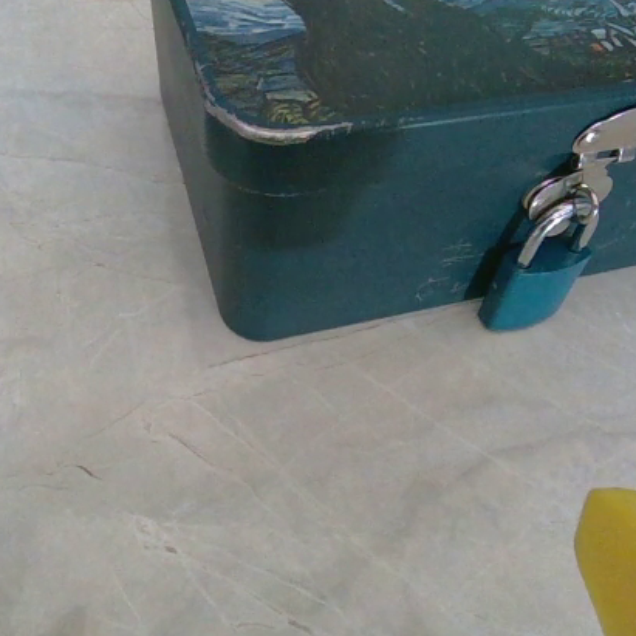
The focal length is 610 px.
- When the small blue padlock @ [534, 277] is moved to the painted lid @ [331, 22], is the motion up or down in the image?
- up
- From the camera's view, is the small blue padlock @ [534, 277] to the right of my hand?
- yes
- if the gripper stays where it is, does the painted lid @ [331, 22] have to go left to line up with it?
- yes
